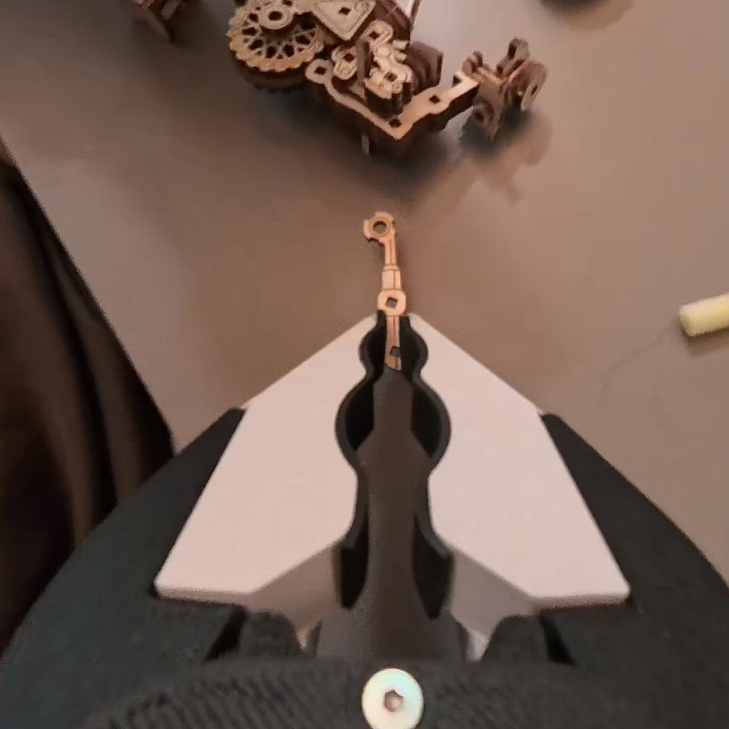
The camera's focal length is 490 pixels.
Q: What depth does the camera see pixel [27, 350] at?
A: Depth: 198 millimetres.
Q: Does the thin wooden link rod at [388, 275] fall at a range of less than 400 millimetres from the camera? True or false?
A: true
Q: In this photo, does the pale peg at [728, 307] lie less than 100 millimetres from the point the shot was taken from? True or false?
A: false
